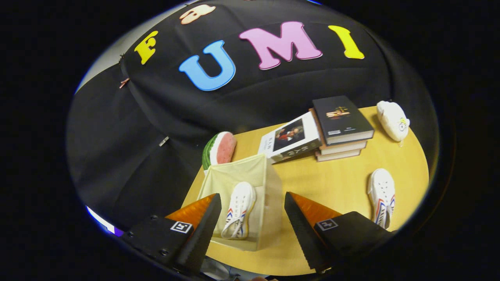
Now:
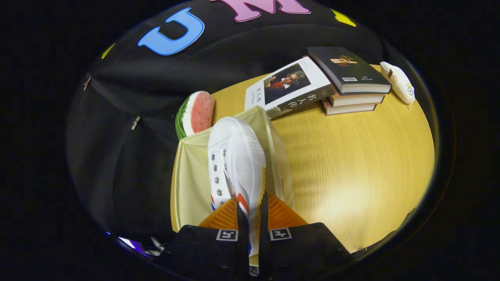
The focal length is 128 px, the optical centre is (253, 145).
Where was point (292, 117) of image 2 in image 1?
[291, 162]
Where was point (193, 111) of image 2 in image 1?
[219, 147]
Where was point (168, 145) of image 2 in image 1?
[187, 168]
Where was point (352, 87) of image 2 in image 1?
[336, 138]
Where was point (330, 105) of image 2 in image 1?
[320, 154]
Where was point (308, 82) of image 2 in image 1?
[304, 137]
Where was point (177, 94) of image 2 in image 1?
[206, 128]
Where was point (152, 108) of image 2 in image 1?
[181, 133]
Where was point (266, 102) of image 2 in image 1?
[274, 150]
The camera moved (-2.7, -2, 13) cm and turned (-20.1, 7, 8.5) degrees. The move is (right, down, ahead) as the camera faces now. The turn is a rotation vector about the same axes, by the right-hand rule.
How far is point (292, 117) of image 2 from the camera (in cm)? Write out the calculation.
Same point in image 1: (291, 162)
Lens distortion: too large to triangulate
Depth ≈ 35.7 cm
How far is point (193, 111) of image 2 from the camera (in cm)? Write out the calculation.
Same point in image 1: (219, 147)
Lens distortion: too large to triangulate
Depth ≈ 41.2 cm
